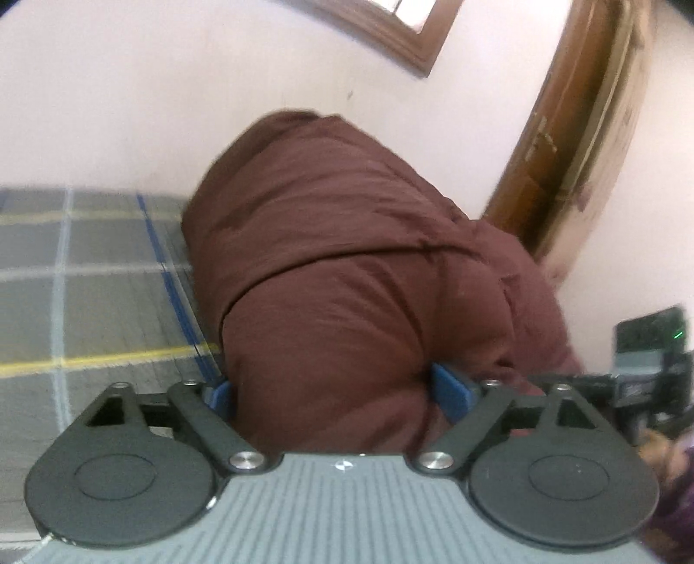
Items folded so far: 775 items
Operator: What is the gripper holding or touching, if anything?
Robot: It is holding a soft, bulging bundle of brownish-maroon fabric.
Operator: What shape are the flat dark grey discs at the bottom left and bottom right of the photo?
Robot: Round
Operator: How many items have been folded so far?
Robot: 775 items
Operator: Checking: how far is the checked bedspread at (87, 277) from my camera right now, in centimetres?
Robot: 20.8
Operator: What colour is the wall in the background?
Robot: The wall is white.
